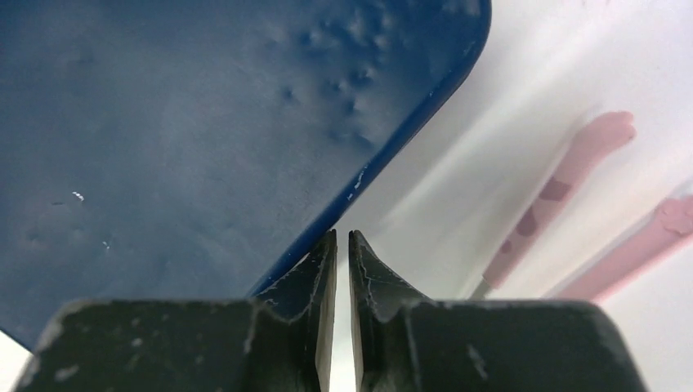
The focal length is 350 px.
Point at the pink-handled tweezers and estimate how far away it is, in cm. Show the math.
Location: (607, 134)
Endpoints: (491, 261), (626, 112)
Apparent span = sqrt((626 - 491)^2 + (261 - 112)^2) = 201 px
True span: about 9.2 cm
Depth = focal length * true span / apparent span = 350 * 9.2 / 201 = 16.0 cm
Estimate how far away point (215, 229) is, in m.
0.11
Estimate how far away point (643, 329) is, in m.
0.20
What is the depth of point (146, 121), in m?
0.12
